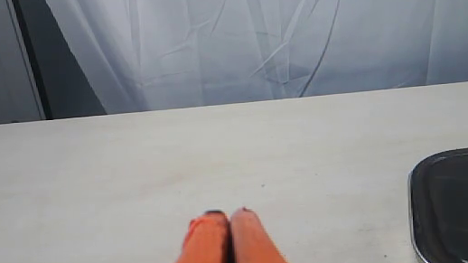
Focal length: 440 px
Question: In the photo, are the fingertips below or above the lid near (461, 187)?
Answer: Below

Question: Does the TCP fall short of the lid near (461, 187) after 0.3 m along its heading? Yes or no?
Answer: No

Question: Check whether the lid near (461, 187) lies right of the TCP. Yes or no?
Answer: Yes

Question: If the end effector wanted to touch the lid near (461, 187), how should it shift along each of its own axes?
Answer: Right by 0.192 m / down by 0.104 m / forward by 0.226 m

